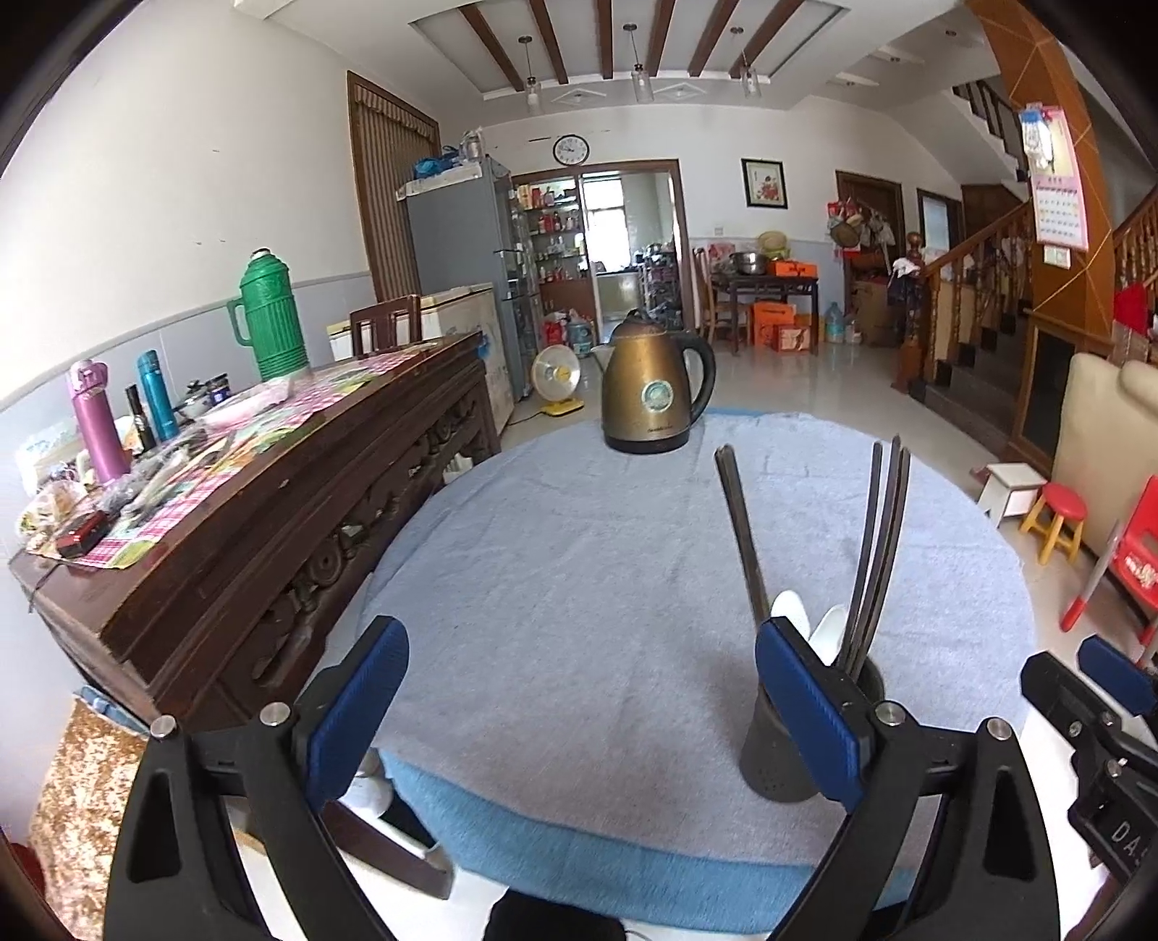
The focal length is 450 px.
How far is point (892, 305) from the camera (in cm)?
237.4
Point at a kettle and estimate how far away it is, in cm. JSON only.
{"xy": [649, 410], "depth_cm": 69.9}
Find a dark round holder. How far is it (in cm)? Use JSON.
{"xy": [774, 769], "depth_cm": 21.8}
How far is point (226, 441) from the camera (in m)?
0.477
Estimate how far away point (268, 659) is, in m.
0.350
